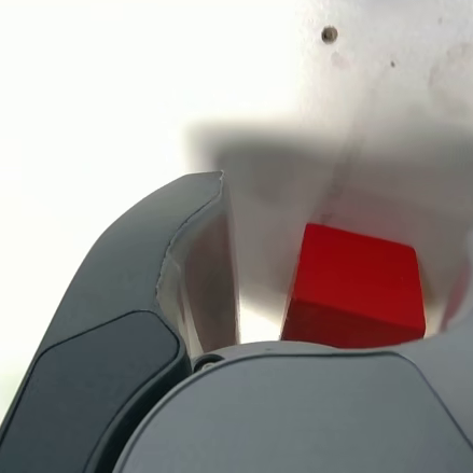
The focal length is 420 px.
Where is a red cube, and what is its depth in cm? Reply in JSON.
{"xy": [353, 268], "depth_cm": 13.4}
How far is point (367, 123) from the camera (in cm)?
13.1
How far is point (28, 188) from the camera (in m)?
0.187
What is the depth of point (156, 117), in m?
0.149
